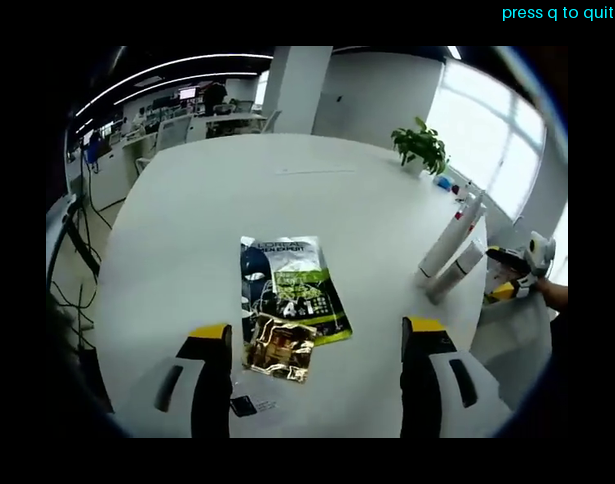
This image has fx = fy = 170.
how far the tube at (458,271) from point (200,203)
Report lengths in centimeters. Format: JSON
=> {"estimate_cm": 45.9}
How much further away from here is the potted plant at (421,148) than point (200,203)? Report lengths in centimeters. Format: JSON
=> {"estimate_cm": 42.7}
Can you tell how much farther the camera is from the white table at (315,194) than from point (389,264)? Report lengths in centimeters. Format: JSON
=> {"estimate_cm": 11.6}
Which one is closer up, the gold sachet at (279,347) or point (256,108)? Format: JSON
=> {"estimate": "gold sachet at (279,347)"}
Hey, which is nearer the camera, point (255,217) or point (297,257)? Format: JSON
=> {"estimate": "point (297,257)"}
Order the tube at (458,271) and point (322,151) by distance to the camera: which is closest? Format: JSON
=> {"estimate": "tube at (458,271)"}
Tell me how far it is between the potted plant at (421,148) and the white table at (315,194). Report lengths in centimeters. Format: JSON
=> {"estimate_cm": 80.7}
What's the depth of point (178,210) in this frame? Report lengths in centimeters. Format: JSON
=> {"estimate_cm": 26.5}
